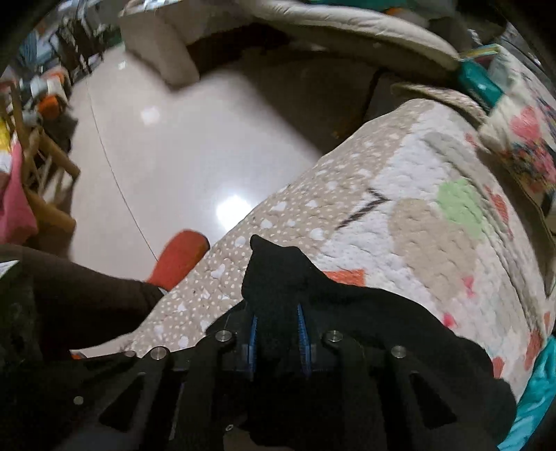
<question>How far apart, point to point, are the spot at (202, 345) and the spot at (413, 282), in m? A rough figure will do.</question>
<answer>0.17 meters</answer>
<question>Give me the depth of the spot at (413, 282). Measure in m. A rough figure will do.</question>
<answer>0.16 meters</answer>
<question>camera distance: the spot at (202, 345) less than the spot at (120, 93)?</question>
<answer>yes</answer>
<question>Is the spot at (120, 285) nearer the camera than the spot at (186, 185) is?</question>
<answer>yes</answer>
<question>What's the camera depth reading for the spot at (188, 136), in m? A rough figure will do.</question>
<answer>0.63 meters</answer>
<question>From this vantage point, how far off is the spot at (149, 226), in m? A rough figure will do.</question>
<answer>0.54 meters</answer>
